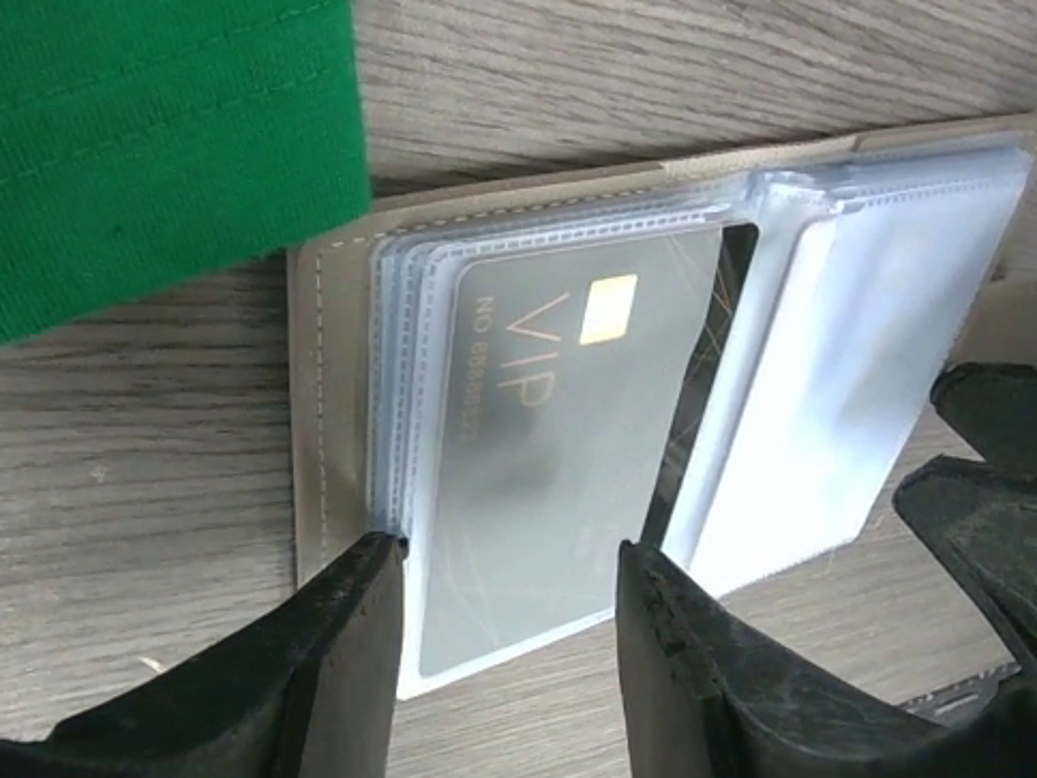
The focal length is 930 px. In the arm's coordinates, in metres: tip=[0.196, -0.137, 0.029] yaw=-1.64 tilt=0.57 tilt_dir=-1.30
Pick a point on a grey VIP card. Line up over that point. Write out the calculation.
Grey VIP card: pixel (577, 416)
Going straight down, the gripper lands at: (482, 527)
Offset right in the image ≈ 0.018 m
Offset up in the image ≈ 0.016 m
Image right, in the arm's axes = (cos(yaw), sin(yaw)) = (cos(-1.64), sin(-1.64)) = (-0.069, -0.998)
Image up, in the arm's axes = (-sin(yaw), cos(yaw)) = (0.998, -0.069)
Move = offset right × image right + offset up × image up = 0.018 × (-0.069, -0.998) + 0.016 × (0.998, -0.069) = (0.015, -0.019) m
Target = tip + move = (0.196, -0.137) + (0.015, -0.019) = (0.211, -0.156) m
Distance to move = √(0.015² + (-0.019)²) = 0.024 m
Lined up before the move (within 0.02 m)? 0.024 ≥ 0.02, so no
